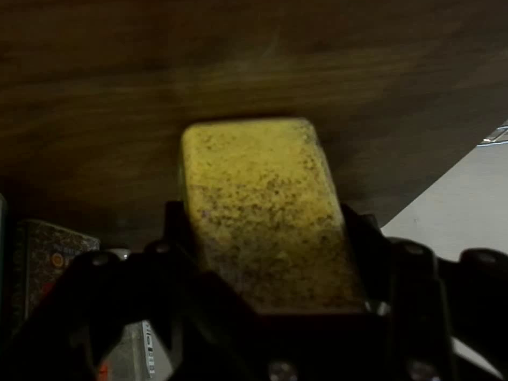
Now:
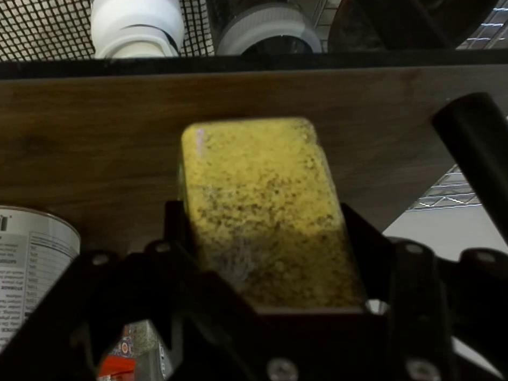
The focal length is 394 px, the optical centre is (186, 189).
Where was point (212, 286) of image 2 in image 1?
on the gripper
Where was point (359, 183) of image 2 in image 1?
[434, 81]
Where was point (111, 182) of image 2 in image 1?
[9, 92]
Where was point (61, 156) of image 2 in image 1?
out of view
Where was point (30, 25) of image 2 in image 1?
out of view
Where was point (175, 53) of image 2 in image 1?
out of view
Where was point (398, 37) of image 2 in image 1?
out of view
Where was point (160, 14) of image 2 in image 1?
out of view
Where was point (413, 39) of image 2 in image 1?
out of view
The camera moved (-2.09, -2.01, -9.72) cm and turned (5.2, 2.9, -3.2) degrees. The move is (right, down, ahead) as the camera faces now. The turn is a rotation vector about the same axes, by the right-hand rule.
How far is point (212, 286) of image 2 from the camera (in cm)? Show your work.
Same point in image 1: it moves with the camera, so can't triangulate
Estimated depth ≈ 9.6 cm
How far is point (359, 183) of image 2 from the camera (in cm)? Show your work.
Same point in image 1: (434, 81)
Lens distortion: small
Corrected for the turn = (434, 81) rotated by (-5.2, -2.9, 3.2) degrees = (407, 134)
Parallax in y = 134 - 183 = -49 px
Pixels from centre = 134 - 189 = -55 px
Depth = (focal length * move down - pixels from centre * move ahead) / parallax = (394 * (-2.01) - (-55) * (-9.72)) / (-49) = (-791.94 - 534.6) / (-49) = -1326.54 / (-49) = 27.1 cm
